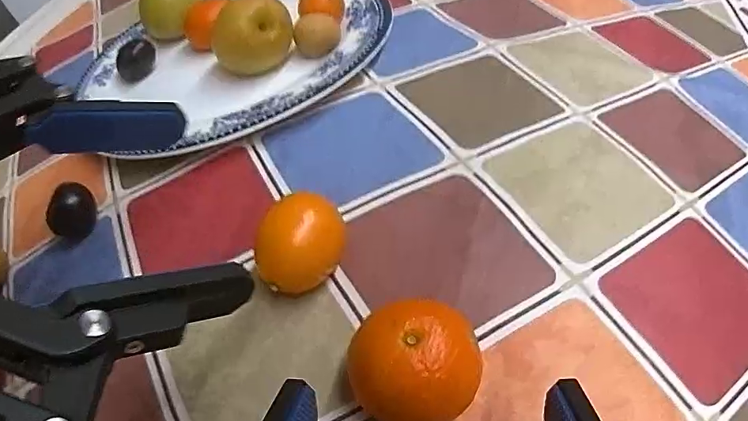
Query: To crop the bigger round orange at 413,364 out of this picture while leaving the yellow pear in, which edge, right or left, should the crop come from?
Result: Right
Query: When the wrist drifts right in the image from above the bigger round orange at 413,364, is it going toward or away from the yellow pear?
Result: Away from
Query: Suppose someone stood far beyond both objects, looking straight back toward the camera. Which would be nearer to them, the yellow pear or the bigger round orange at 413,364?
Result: The yellow pear
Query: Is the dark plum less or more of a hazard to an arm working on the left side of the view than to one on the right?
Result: More
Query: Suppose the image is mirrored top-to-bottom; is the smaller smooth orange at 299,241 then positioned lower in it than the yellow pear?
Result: No
